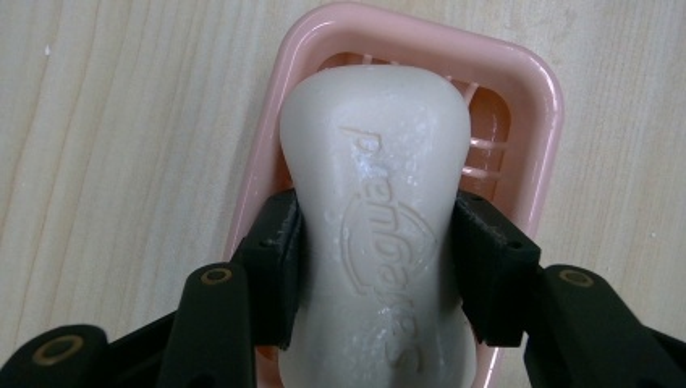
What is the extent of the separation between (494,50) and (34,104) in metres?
0.161

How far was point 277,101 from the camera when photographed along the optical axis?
101 mm

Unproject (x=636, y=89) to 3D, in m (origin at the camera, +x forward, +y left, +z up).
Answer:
(0.131, -0.110, 0.039)

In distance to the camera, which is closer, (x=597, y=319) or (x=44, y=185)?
(x=597, y=319)

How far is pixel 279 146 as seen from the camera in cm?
10.3

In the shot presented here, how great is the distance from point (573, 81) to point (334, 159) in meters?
0.108

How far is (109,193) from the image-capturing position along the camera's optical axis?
130mm

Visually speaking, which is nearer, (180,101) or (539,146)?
(539,146)

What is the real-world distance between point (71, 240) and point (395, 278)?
4.92 inches

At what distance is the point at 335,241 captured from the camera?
80 millimetres

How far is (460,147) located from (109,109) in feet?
0.412

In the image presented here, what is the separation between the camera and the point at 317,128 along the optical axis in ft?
0.265

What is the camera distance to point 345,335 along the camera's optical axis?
0.077 metres

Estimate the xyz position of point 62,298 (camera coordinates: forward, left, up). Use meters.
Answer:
(0.131, 0.106, -0.039)

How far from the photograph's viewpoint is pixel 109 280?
13.1 cm

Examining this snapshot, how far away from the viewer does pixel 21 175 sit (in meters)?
0.130

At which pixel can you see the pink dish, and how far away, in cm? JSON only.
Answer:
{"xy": [534, 104], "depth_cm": 10.1}

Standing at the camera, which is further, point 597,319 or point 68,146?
point 68,146

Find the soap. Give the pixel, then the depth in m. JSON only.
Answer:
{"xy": [377, 235], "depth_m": 0.079}
